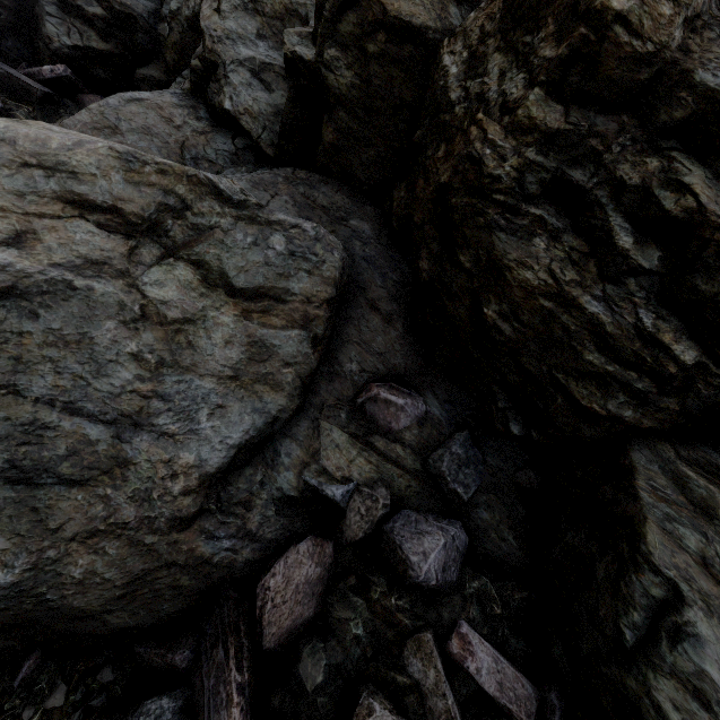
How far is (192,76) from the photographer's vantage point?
655 cm

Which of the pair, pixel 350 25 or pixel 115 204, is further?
pixel 350 25

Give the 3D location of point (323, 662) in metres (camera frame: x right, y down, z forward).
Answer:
(-0.26, 2.20, 2.62)

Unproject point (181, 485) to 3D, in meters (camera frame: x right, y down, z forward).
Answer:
(-1.37, 0.96, 2.77)

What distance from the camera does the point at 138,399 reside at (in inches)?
105

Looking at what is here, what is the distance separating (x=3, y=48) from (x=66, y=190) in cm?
992

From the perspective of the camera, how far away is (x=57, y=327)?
2.47 m

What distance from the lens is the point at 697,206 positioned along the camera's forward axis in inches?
92.0

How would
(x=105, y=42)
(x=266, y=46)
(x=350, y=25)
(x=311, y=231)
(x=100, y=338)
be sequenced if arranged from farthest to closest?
(x=105, y=42), (x=266, y=46), (x=350, y=25), (x=311, y=231), (x=100, y=338)

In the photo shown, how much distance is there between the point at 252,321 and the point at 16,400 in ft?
5.48

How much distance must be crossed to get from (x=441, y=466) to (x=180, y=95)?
778cm

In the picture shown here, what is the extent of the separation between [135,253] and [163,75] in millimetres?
8369

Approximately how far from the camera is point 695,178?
93.4 inches

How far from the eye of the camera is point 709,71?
2.31 metres

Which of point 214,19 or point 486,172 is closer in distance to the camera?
point 486,172

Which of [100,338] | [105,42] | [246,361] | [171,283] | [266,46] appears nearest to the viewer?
[100,338]

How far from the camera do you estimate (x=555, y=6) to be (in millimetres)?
2528

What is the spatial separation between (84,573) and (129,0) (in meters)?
11.5

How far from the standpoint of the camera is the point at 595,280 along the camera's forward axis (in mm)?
2684

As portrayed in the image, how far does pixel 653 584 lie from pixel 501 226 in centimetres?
261

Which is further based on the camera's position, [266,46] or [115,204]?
[266,46]

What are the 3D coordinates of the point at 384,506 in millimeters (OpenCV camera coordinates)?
(215, 1268, 3120)

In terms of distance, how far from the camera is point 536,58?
8.54 feet
